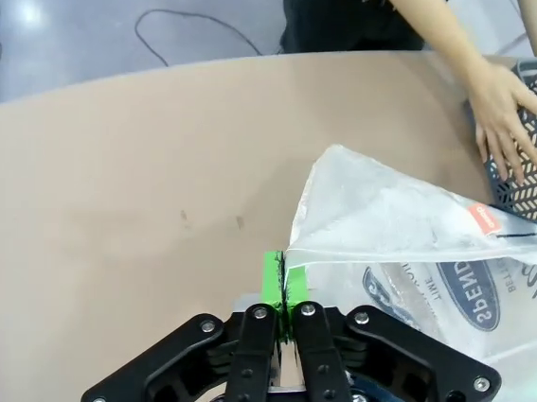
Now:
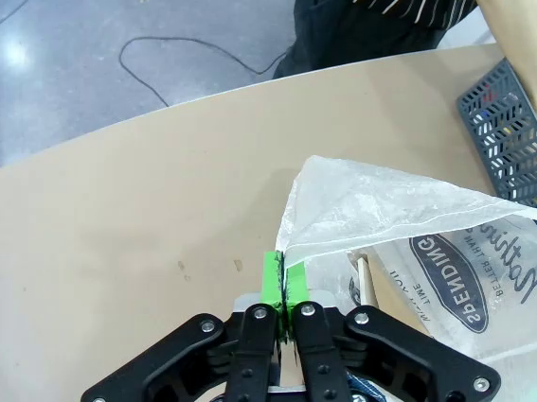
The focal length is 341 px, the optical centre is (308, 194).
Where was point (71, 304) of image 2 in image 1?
[68, 244]
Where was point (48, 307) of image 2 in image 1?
[44, 246]
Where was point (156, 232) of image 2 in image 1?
[166, 182]
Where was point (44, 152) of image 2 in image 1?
[63, 92]
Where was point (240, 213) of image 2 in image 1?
[249, 175]
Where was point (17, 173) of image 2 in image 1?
[33, 109]
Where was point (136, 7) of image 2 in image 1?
out of view
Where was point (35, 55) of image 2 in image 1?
[52, 13]
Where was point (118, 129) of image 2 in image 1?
[142, 79]
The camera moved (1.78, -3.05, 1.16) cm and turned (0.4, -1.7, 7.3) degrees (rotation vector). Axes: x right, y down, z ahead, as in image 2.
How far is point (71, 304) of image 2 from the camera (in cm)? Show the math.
Same point in image 1: (68, 244)
Lens distortion: too large to triangulate
Depth ~ 28.5 cm
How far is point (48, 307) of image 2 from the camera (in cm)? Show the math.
Same point in image 1: (44, 246)
Lens distortion: too large to triangulate
Depth ~ 27.5 cm
